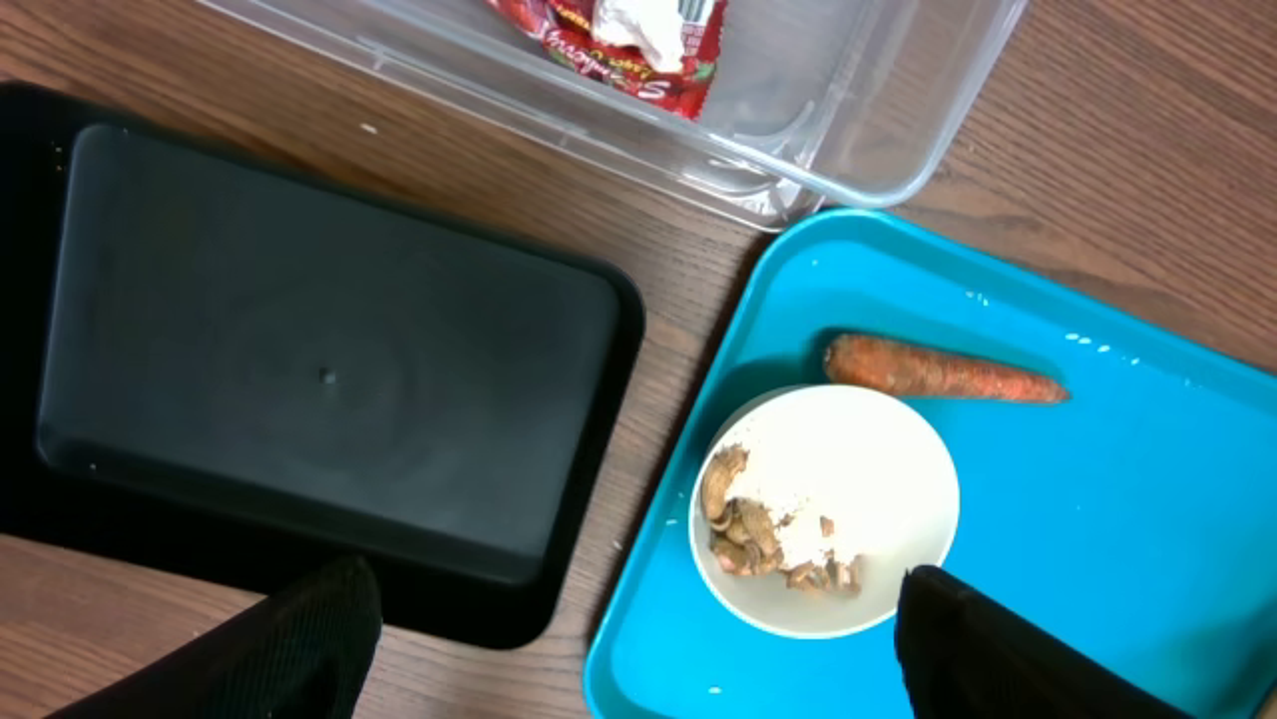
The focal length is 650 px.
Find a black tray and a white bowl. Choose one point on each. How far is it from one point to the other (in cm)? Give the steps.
Black tray: pixel (236, 446), depth ~ 31.3 cm
White bowl: pixel (835, 430), depth ~ 30.2 cm
Offset across the image ~ 28.7 cm
Depth offset = 31.3 - 30.2 = 1.1 cm
Distance = sqrt(offset across the image**2 + depth offset**2) = sqrt(28.7**2 + 1.1**2) = 28.7 cm
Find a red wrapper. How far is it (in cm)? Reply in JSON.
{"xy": [583, 52], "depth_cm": 25.3}
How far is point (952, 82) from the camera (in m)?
0.196
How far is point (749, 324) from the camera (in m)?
0.307
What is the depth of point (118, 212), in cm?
28.7
